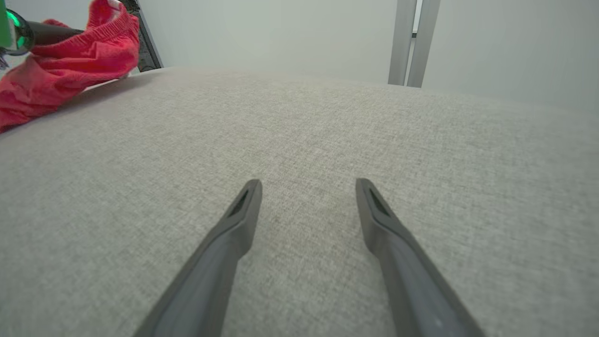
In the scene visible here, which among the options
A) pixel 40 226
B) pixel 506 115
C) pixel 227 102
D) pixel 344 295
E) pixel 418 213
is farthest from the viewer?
pixel 227 102

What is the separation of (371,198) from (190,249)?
0.081 metres

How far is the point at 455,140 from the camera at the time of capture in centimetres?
14.7

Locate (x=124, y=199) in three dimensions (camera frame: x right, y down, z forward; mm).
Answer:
(-102, 18, 133)

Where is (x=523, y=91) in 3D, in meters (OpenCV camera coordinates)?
(0.436, -0.150, 0.437)

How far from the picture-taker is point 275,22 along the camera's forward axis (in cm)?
63.8

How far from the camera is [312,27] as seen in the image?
0.593m

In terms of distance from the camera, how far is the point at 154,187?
138mm

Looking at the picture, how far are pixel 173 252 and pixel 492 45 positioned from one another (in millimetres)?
594

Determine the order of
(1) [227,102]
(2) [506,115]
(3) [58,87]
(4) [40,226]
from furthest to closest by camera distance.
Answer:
(3) [58,87], (1) [227,102], (2) [506,115], (4) [40,226]

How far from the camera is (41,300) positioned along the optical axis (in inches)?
3.67

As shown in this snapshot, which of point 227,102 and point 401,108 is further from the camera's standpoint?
point 227,102

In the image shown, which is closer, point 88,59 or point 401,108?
point 401,108

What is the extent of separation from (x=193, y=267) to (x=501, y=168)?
15.3 cm

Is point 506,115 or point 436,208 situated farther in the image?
point 506,115

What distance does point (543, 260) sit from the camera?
0.275 feet

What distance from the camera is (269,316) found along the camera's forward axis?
8.0 cm

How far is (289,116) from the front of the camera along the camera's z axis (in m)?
0.194

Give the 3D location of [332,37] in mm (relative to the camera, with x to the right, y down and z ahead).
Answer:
(83, -328, 579)

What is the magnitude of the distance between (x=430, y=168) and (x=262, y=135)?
11.2 centimetres

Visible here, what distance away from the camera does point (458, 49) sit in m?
0.457

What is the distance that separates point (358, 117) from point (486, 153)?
0.280 ft

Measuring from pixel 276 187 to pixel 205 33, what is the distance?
0.892 meters
